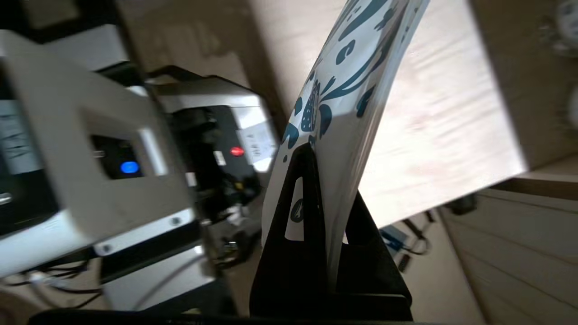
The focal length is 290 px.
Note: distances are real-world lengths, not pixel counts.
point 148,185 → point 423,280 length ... 110.9 centimeters
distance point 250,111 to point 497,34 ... 60.5 centimeters
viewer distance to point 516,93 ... 29.7 centimeters
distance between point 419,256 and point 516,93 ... 92.4 centimeters
